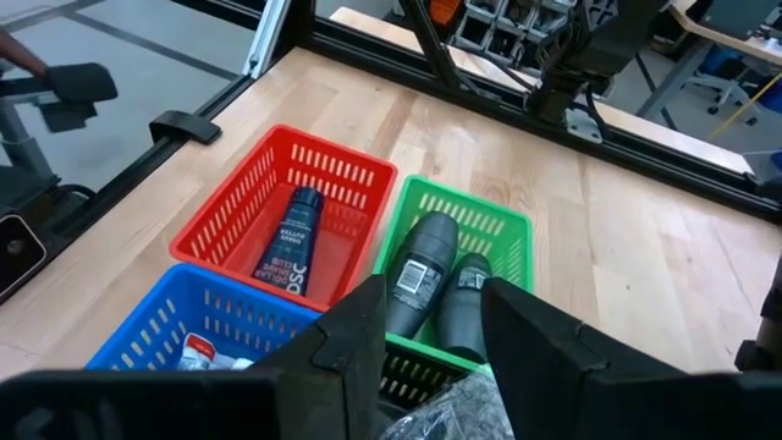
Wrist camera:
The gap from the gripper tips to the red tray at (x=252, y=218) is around 0.255 meters.
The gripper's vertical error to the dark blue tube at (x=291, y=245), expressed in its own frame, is 0.067 meters down.
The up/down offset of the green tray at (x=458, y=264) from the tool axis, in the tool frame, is 0.096 meters down.
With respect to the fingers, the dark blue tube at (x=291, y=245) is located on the left.
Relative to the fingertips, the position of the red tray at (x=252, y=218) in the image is higher.
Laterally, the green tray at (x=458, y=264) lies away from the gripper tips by 0.043 meters right.
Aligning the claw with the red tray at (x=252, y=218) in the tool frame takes 0.129 meters left and 0.058 meters down.
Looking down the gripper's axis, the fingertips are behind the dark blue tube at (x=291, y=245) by 0.179 meters.
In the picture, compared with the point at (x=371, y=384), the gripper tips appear higher.
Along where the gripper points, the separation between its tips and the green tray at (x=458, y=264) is 0.203 meters.
